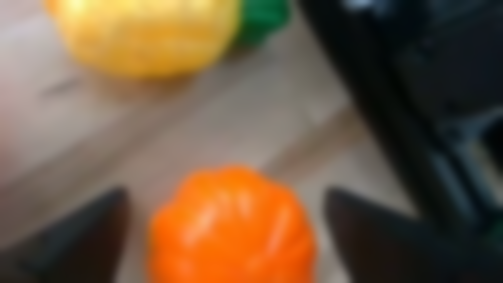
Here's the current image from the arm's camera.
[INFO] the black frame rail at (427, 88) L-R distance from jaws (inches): right by 2.4
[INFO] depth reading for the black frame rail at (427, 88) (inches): 4.1
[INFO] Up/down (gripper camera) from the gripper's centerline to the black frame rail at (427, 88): up
